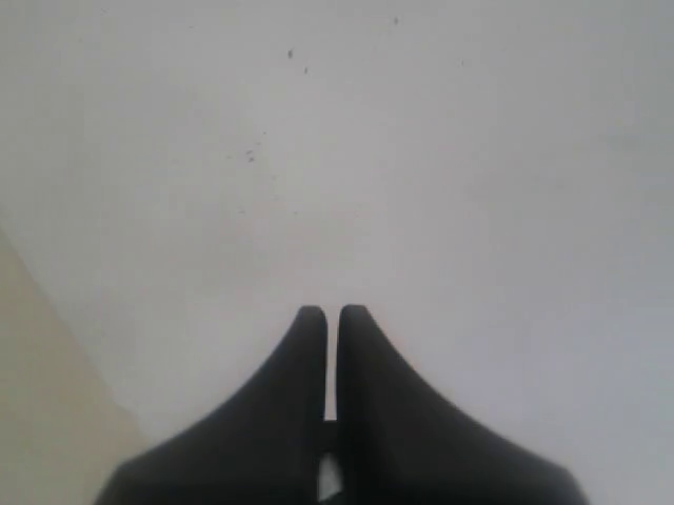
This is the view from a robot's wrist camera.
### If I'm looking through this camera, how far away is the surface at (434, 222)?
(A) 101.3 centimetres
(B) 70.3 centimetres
B

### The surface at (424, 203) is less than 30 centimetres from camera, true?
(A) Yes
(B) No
B

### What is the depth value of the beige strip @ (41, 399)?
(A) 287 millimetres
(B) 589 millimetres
B

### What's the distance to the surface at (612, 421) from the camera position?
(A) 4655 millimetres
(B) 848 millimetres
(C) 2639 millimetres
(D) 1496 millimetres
B

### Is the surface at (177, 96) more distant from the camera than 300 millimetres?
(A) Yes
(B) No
A

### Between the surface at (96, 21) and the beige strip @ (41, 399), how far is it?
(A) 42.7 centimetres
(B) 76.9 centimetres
A

